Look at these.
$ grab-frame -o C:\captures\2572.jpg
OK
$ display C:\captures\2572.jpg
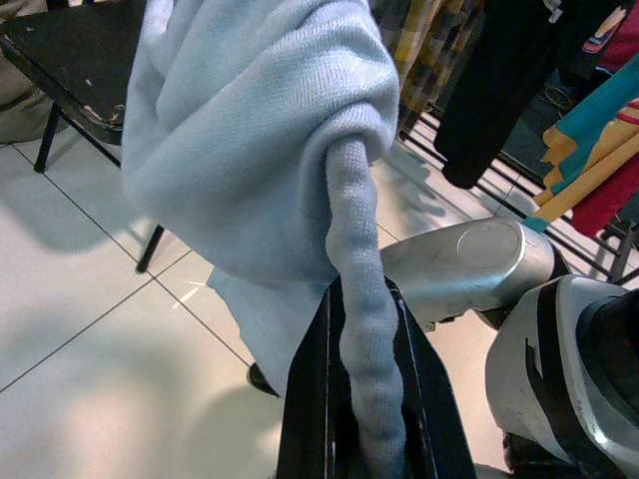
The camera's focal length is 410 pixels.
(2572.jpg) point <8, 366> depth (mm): 749
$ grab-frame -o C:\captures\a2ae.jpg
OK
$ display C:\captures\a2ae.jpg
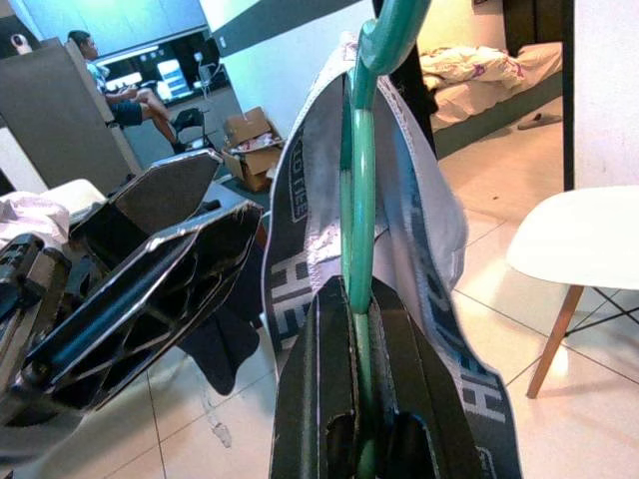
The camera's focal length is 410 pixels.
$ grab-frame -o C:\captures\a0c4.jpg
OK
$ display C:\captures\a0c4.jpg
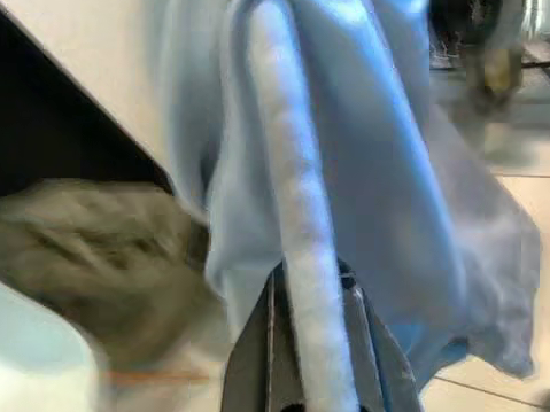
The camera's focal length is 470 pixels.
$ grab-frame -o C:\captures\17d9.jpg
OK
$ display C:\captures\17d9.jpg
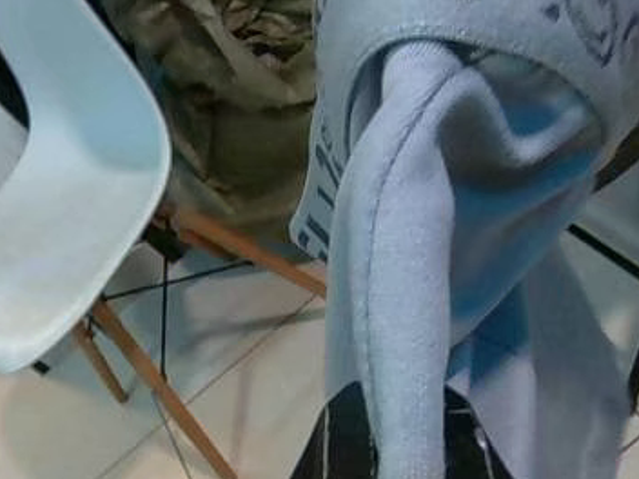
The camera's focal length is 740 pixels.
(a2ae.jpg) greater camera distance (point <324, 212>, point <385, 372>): point <324, 212>
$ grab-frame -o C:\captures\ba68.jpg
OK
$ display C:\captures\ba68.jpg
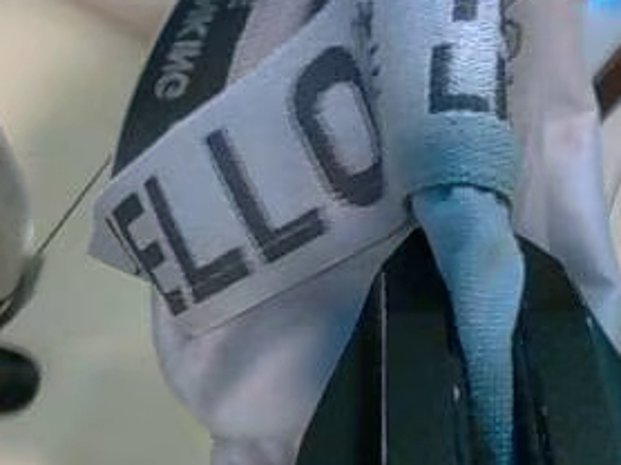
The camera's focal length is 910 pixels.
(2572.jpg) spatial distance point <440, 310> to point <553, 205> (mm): 877
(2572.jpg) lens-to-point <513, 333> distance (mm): 289
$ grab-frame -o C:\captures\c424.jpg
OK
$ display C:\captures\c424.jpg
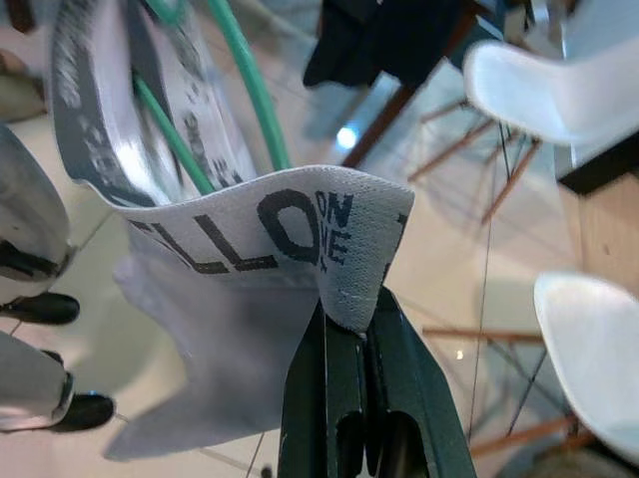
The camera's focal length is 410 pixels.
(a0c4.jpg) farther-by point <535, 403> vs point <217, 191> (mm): 800
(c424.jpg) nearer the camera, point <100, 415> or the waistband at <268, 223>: waistband at <268, 223>
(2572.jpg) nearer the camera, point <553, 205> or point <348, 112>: point <348, 112>
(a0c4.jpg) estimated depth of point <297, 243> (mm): 76
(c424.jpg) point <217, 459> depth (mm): 831
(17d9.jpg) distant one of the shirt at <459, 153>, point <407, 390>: shirt at <459, 153>
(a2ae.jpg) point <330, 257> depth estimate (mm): 144
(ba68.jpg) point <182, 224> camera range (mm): 137
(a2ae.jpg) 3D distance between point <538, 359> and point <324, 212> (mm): 1096
